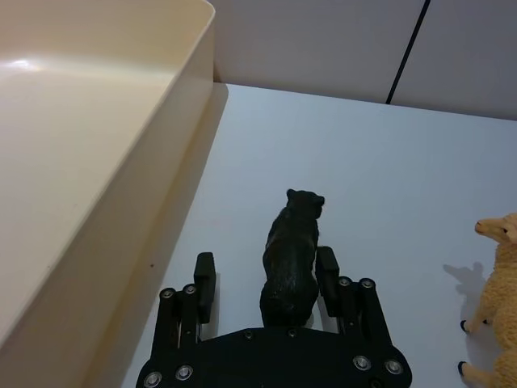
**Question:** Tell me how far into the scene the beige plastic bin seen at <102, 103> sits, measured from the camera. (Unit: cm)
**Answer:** Approx. 29.9 centimetres.

